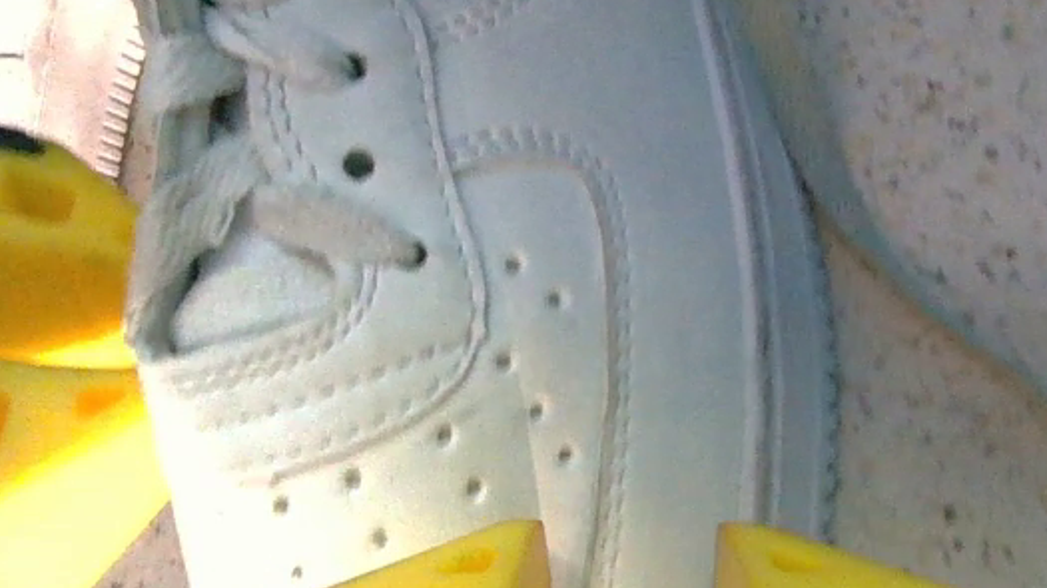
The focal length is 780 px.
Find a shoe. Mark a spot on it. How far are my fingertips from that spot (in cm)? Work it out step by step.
Where the fingertips would meet: pixel (628, 563), depth: about 9.3 cm
Shoe: pixel (479, 266), depth: about 9.8 cm
Forward = object depth - fingertip depth = 9.8 - 9.3 = 0.5 cm
Right of the fingertips: about -1.9 cm
Down from the fingertips: about -3.5 cm
Total distance = sqrt(forward^2 + right^2 + down^2) = sqrt(0.5^2 + (-1.9)^2 + (-3.5)^2) = 4.0 cm
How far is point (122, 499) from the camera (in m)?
0.10
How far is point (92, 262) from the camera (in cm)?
11.6
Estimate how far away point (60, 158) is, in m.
0.12
